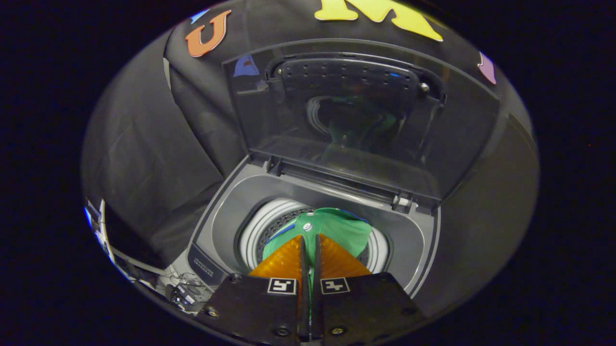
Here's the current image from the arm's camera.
the grey top-loading washing machine at (226, 211) depth (from camera): 24 cm
the spot at pixel (326, 275) range from camera: 8 cm
nearest pick (the spot at pixel (431, 132), the spot at pixel (259, 109)): the spot at pixel (431, 132)
the spot at pixel (183, 143) to the grey top-loading washing machine at (226, 211) straight line: 77 cm
range the spot at pixel (217, 119) to the spot at pixel (431, 132): 91 cm
the spot at pixel (315, 148) depth value: 23 cm
viewer distance to the spot at pixel (433, 212): 18 cm
the spot at pixel (259, 109) / the spot at pixel (433, 212) distance: 33 cm
